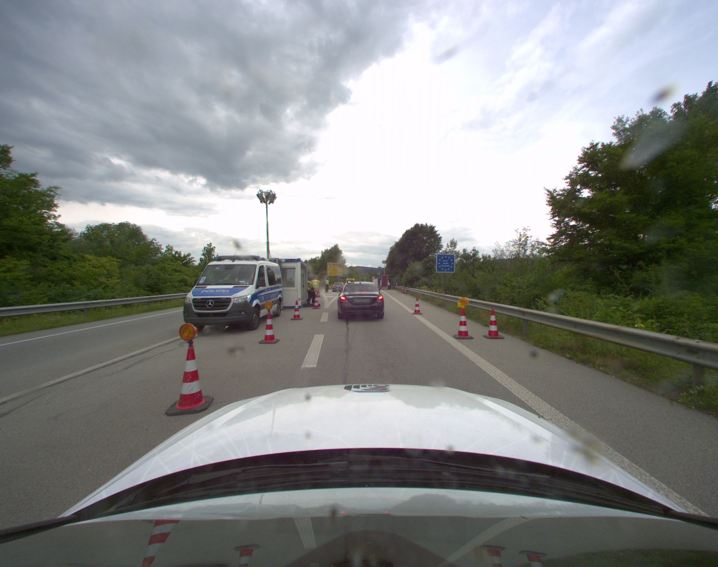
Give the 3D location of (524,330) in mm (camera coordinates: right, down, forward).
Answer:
(4472, 1264, 7474)

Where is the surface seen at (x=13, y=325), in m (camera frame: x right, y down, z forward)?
(-12.61, 1.52, 10.43)

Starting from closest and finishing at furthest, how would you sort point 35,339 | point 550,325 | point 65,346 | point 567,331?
point 567,331 → point 550,325 → point 65,346 → point 35,339

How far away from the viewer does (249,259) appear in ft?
33.9

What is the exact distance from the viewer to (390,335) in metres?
7.60

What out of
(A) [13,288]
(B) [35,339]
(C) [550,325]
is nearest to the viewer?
(C) [550,325]

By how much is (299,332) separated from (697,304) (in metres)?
10.3

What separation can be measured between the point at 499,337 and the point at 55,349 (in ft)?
34.7

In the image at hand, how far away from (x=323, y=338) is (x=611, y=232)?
455 inches

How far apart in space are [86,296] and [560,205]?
24.5 m

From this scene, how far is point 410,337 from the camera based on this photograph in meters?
7.31

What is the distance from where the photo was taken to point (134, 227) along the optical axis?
73.9m

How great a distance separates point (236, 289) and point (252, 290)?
21.0 inches

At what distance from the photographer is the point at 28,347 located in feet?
22.5

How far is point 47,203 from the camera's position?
63.3 ft

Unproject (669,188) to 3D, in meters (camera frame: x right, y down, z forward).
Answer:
(12.21, -3.69, 10.72)

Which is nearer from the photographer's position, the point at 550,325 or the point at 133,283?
the point at 550,325

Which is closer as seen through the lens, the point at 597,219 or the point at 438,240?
the point at 597,219

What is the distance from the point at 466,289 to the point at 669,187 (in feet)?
33.2

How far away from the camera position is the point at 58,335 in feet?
27.4

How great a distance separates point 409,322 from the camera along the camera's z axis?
9.80 metres

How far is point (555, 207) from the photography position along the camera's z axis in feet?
42.3

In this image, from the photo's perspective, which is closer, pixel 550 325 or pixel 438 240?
pixel 550 325
